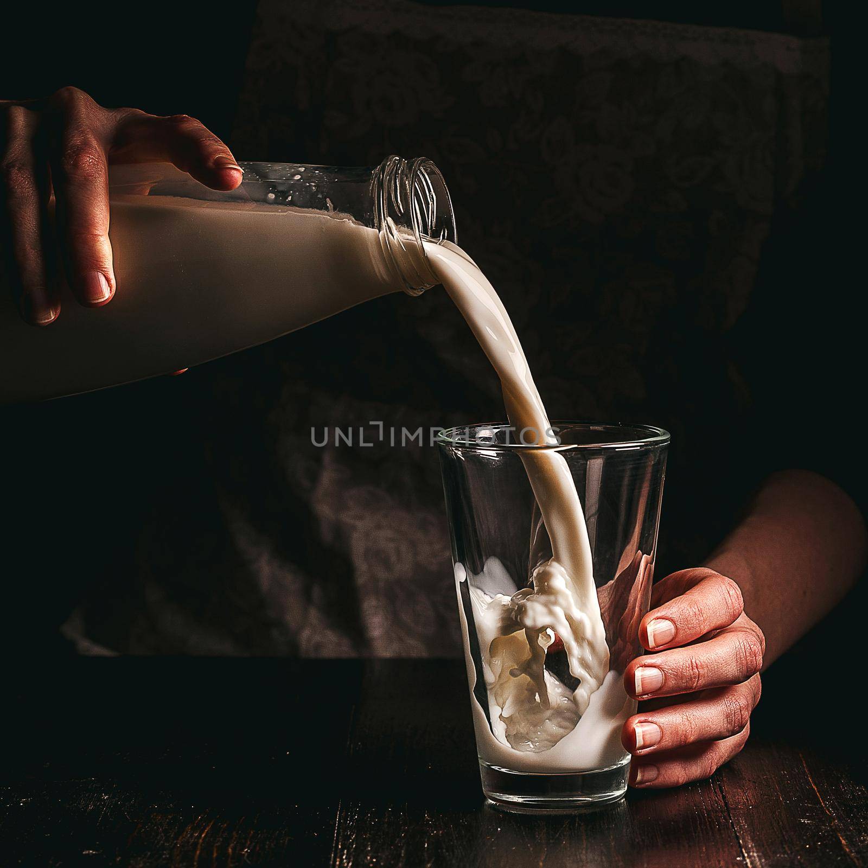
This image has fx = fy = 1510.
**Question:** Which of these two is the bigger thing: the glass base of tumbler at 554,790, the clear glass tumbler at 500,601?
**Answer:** the clear glass tumbler

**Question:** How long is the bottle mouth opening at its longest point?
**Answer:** roughly 2.0 inches

